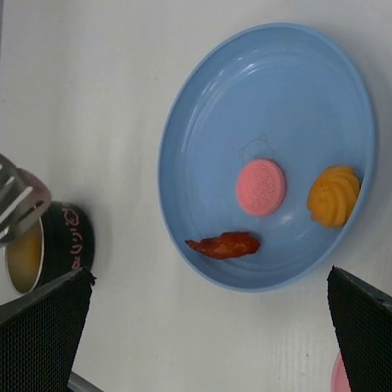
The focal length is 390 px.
width of the red-brown strip at pixel (x=224, y=245)?
2.0 cm
